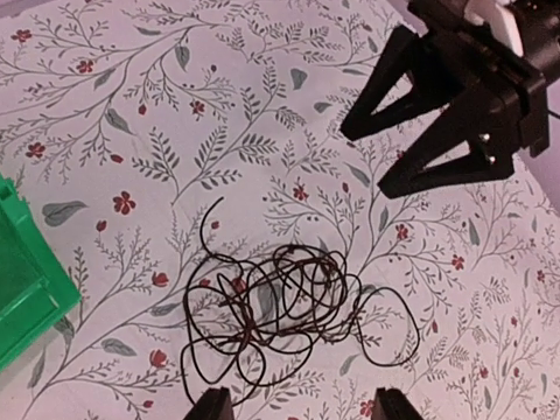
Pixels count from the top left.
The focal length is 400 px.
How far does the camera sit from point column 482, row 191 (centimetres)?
43.8
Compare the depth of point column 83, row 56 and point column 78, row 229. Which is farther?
point column 83, row 56
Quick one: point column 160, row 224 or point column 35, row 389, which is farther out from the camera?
point column 160, row 224
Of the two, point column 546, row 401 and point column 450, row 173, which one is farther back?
point column 546, row 401
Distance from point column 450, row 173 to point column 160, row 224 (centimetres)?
19.5
